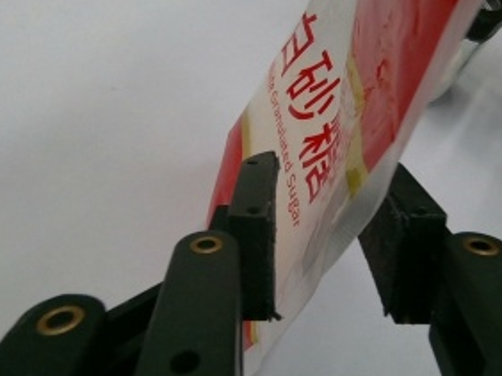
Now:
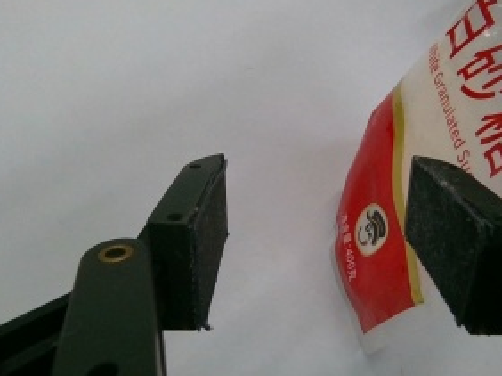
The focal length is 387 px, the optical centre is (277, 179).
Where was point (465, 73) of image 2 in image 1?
[292, 92]
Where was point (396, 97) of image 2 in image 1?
[244, 118]
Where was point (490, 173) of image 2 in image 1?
[310, 199]
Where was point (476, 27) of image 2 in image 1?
[301, 44]
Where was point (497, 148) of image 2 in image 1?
[314, 173]
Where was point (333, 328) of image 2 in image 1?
hidden
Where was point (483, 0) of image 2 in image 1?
[306, 17]
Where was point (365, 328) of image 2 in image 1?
hidden
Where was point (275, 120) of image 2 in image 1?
[140, 143]
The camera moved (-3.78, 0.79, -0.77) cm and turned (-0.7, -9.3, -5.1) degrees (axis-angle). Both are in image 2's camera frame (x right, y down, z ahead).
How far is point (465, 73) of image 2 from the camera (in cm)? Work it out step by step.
In image 1: (292, 92)
Lens distortion: small
Corrected for the turn = (292, 92) rotated by (0.7, 9.3, 5.1) degrees = (364, 90)
Parallax in x = 364 - 465 = -101 px
Pixels from centre = 364 - 277 = 87 px
Depth = (focal length × move right - pixels from centre × move ahead) / parallax = (387 × (-3.78) - 87 × (-0.77)) / (-101) = (-1462.86 - (-66.99)) / (-101) = -1395.87 / (-101) = 13.8 cm
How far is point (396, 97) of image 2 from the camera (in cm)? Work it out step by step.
In image 1: (244, 118)
Lens distortion: small
Corrected for the turn = (244, 118) rotated by (0.7, 9.3, 5.1) degrees = (313, 113)
Parallax in x = 313 - 396 = -83 px
Pixels from centre = 313 - 277 = 36 px
Depth = (focal length × move right - pixels from centre × move ahead) / parallax = (387 × (-3.78) - 36 × (-0.77)) / (-83) = (-1462.86 - (-27.72)) / (-83) = -1435.14 / (-83) = 17.3 cm
